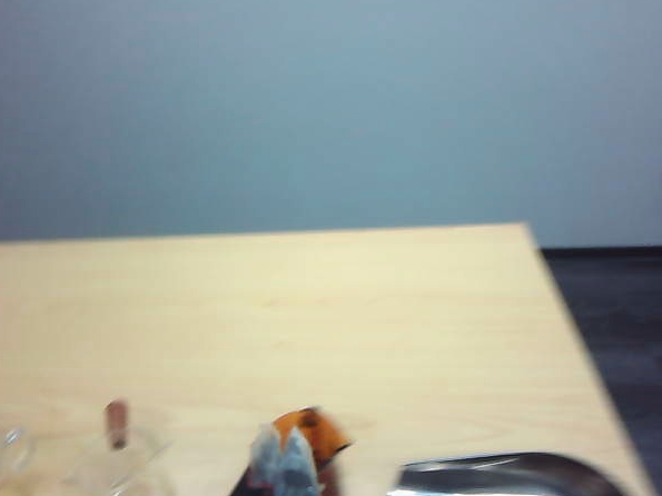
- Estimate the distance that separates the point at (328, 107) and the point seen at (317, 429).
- 149.6 centimeters
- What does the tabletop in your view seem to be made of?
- It seems to be made of light-coloured wood or a wood-look laminate.
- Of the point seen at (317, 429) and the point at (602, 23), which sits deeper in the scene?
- the point at (602, 23)
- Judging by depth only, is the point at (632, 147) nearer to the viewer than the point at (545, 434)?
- no
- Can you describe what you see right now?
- I see a pale tabletop against a plain blue-grey wall, with some clear glassy items, a small orange and whitish object, and a shiny dark metallic-looking object along the near edge.
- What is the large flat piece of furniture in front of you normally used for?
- Putting things on
